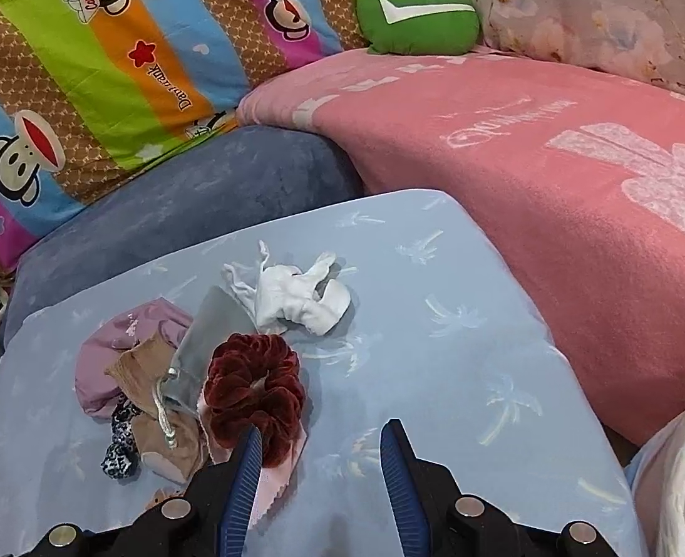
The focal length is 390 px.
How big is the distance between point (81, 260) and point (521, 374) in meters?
0.649

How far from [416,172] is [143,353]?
396mm

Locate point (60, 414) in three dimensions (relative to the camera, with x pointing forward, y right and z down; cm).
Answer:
(28.9, -27.7, 12.2)

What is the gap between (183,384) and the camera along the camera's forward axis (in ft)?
0.693

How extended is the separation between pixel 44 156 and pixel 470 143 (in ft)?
2.821

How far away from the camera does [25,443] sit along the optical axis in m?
0.269

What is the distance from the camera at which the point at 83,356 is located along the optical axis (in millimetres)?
284

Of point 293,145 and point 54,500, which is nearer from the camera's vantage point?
point 54,500

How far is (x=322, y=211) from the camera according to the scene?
44.5 cm

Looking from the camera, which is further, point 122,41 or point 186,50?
point 186,50

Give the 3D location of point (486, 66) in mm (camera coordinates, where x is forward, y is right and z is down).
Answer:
(732, 320, -482)

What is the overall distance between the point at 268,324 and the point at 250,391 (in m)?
0.085

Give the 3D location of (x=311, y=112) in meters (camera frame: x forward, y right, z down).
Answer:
(0.696, -0.055, -0.320)

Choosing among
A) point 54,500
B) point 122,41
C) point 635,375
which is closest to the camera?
point 54,500

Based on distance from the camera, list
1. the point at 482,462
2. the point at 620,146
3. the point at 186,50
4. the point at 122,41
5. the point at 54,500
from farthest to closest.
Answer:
the point at 186,50 > the point at 122,41 > the point at 620,146 > the point at 54,500 > the point at 482,462

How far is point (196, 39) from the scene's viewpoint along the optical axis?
75.7 cm

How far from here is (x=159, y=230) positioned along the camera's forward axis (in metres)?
0.586

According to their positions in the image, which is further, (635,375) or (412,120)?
(412,120)

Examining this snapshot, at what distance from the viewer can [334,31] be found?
0.966 m

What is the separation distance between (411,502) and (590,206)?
1.047 feet

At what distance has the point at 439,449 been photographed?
0.662 feet

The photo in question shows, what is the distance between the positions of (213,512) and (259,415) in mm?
129

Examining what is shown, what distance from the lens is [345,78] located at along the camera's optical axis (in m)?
0.807
